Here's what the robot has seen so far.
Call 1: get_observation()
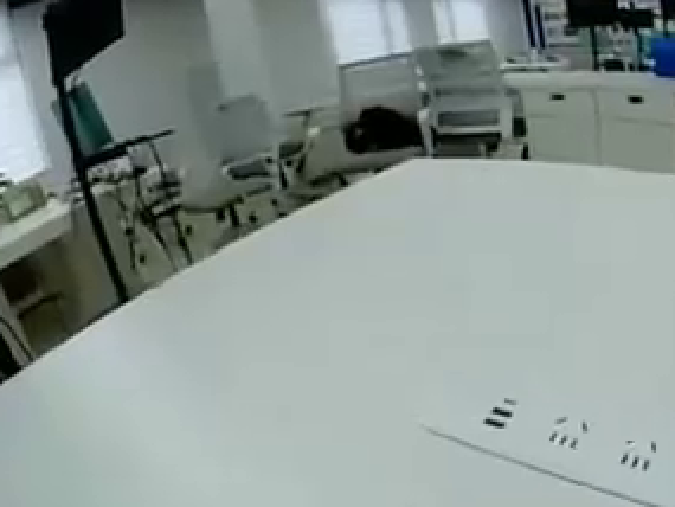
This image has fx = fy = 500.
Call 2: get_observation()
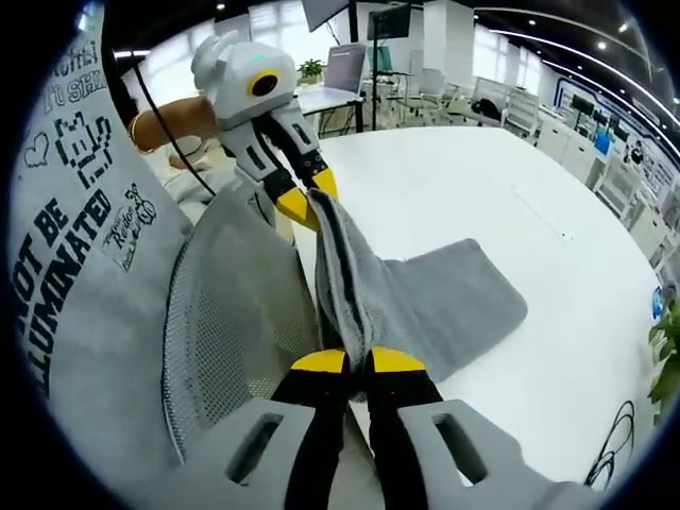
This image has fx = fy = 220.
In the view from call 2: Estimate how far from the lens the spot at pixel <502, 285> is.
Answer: 30.3 cm
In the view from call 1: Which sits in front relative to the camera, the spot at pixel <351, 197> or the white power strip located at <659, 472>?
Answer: The white power strip located at <659, 472>
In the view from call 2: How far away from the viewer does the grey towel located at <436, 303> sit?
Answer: 29.5 cm
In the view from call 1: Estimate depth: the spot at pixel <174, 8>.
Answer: 442.0 cm
